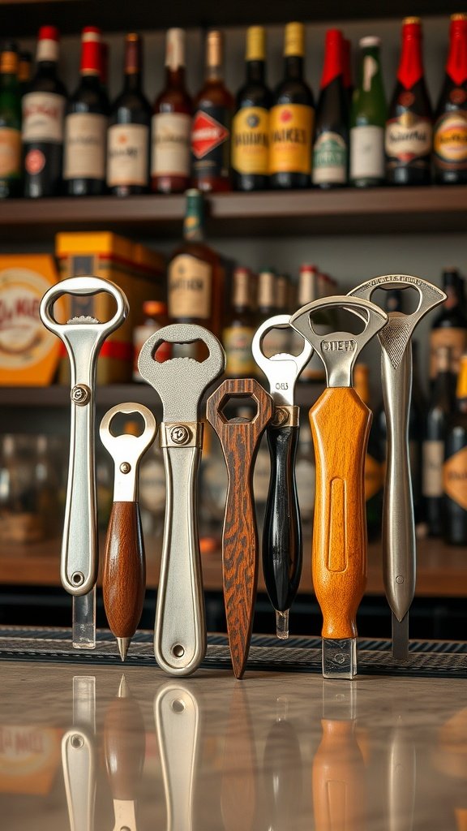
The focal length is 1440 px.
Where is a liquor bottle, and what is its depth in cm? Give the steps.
Pixel: (437, 441)
Opposite edges: (430, 534), (443, 346)
Span in pixels = √((443 - 430)² + (534 - 346)²) = 188 px
Actual span ≈ 32.4 cm
Depth = focal length · actual span / span in pixels = 1440 · 32.4 / 188 = 248.2 cm
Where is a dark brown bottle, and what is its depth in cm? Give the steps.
Pixel: (409, 115)
Opposite edges: (408, 183), (413, 18)
Span in pixels = √((413 - 408)² + (183 - 18)²) = 165 px
Actual span ≈ 27.7 cm
Depth = focal length · actual span / span in pixels = 1440 · 27.7 / 165 = 241.7 cm
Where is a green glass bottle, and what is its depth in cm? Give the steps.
Pixel: (368, 119)
Opposite edges: (366, 186), (371, 36)
Span in pixels = √((371 - 366)² + (186 - 36)²) = 150 px
Actual span ≈ 25.8 cm
Depth = focal length · actual span / span in pixels = 1440 · 25.8 / 150 = 247.7 cm
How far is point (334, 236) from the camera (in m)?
2.65
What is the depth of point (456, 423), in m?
2.41
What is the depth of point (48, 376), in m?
2.54
